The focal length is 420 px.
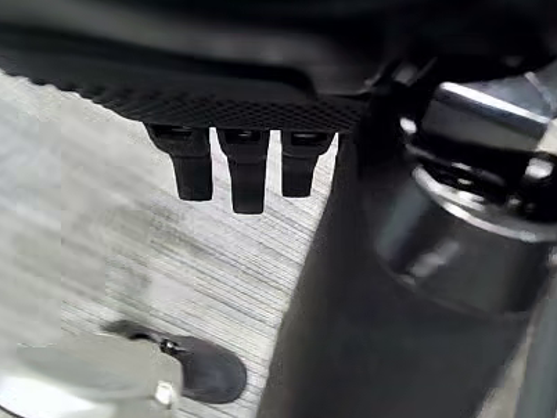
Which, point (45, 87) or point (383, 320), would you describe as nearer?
point (383, 320)

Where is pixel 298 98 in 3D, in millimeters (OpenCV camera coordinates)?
(3, -18, 68)

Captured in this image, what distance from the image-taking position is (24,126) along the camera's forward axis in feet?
1.824

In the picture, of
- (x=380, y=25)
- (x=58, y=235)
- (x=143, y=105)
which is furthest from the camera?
(x=58, y=235)

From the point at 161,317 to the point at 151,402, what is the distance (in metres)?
0.309

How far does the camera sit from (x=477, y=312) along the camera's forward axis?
0.060 m

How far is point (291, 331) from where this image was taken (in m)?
0.085

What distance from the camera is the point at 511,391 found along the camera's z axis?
24.46 inches

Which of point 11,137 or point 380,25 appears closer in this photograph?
point 380,25

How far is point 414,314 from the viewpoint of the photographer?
0.209 feet

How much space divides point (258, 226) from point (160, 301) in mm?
159

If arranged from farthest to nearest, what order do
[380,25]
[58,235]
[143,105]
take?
[58,235]
[143,105]
[380,25]

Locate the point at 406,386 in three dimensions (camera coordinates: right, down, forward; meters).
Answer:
(0.021, 0.030, 0.069)

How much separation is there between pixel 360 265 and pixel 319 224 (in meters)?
0.015

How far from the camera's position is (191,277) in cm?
55.4

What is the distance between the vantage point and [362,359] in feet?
0.233

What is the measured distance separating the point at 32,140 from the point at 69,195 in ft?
0.286

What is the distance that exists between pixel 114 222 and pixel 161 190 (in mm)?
71

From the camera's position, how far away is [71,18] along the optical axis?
53mm

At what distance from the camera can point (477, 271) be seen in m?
0.058

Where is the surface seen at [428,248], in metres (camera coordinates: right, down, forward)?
(0.022, 0.006, 0.060)

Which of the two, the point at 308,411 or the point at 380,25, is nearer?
the point at 380,25
